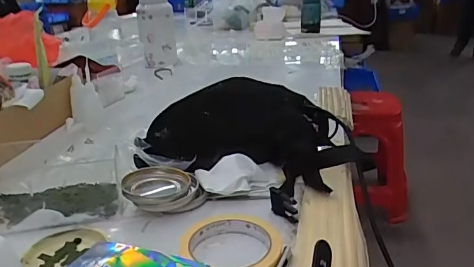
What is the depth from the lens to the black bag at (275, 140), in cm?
60.7
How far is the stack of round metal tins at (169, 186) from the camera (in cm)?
51.3
